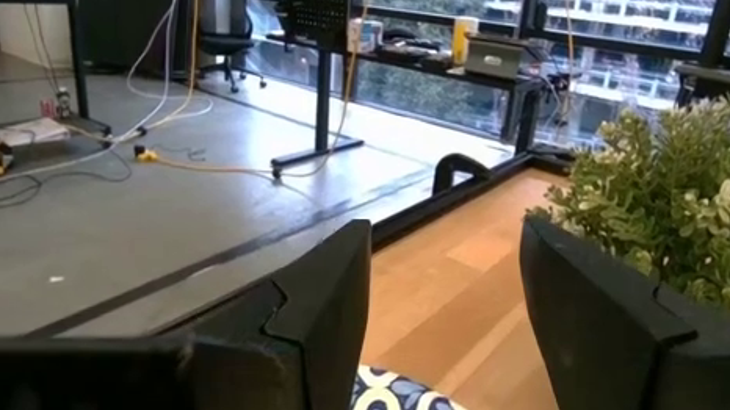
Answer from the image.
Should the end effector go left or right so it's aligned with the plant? right
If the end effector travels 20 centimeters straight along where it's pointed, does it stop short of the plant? No
